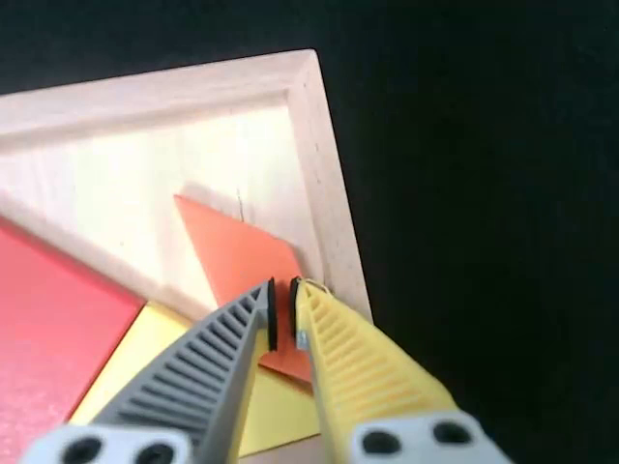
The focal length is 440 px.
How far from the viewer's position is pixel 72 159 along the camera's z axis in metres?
0.117

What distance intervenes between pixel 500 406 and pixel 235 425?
0.305ft

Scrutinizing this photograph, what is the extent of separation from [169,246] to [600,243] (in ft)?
0.441

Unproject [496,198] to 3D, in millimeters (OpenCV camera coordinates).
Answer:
(61, -8, 136)

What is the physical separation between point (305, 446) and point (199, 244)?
0.214 ft

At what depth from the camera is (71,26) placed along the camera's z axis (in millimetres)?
116

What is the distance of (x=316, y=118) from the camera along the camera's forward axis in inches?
4.76

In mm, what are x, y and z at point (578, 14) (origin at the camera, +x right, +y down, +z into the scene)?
(86, -65, 135)

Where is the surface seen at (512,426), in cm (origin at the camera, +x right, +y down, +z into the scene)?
(6.9, 6.5, 14.2)

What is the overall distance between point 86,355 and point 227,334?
0.041 meters

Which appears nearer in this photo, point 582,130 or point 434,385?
point 434,385

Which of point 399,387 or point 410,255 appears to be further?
point 410,255

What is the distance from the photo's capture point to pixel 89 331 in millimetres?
114

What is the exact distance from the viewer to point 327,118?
4.77 inches

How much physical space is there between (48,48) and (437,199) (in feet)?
0.378

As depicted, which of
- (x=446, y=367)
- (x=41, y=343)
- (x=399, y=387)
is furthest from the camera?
(x=446, y=367)

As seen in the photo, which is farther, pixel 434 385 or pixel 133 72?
pixel 133 72

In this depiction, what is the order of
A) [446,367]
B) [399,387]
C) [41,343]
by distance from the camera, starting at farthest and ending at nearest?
[446,367] → [41,343] → [399,387]

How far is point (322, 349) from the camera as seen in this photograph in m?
0.101

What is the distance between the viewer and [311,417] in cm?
12.6

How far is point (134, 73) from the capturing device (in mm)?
117

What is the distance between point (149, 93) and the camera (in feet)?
0.382
